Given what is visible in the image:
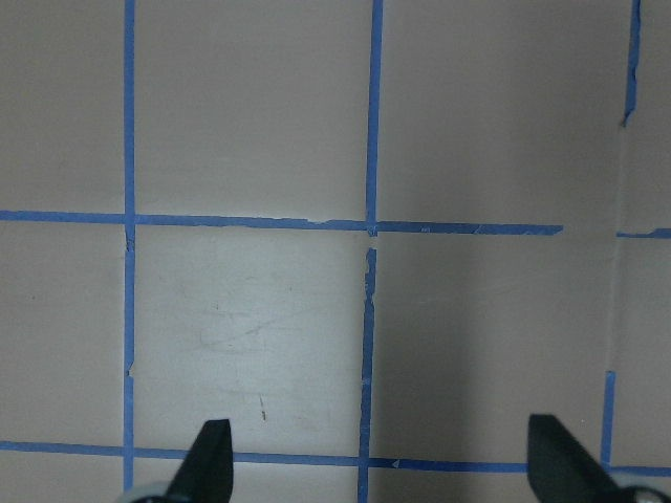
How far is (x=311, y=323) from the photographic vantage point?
0.478m

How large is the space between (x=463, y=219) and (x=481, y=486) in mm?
268

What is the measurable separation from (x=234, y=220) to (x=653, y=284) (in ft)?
1.347

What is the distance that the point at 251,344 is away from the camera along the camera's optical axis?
1.578ft

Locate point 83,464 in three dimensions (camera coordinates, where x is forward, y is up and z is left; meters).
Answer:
(0.494, -0.219, 0.262)

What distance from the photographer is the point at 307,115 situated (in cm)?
46.5

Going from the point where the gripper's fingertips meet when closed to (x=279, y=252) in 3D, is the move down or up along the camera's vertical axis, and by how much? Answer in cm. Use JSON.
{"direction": "up", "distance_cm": 5.7}

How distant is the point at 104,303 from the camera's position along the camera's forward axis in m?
0.483

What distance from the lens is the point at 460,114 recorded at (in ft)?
1.513

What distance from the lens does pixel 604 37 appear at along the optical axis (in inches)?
17.83

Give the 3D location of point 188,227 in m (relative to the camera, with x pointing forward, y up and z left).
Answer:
(0.476, 0.022, 0.149)

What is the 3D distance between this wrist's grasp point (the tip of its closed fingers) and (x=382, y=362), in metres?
0.324

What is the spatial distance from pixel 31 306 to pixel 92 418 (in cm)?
12.9

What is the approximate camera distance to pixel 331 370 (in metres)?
0.481

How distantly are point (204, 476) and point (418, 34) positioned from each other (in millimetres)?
441

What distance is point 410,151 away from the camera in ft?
1.525

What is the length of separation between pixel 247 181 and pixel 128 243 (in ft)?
0.439

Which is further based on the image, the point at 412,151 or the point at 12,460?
the point at 12,460

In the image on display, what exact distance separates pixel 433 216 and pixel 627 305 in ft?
0.679

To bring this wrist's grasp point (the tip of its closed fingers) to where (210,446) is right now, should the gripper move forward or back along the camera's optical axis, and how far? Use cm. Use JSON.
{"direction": "back", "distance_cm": 3.3}

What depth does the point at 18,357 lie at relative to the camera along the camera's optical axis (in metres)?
0.489

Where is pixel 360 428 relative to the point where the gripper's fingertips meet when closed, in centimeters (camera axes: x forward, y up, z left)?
(32.3, -11.9, -0.8)

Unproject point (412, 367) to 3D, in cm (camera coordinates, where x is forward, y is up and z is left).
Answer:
(47.8, -11.5, -7.1)

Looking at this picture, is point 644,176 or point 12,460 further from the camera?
point 12,460
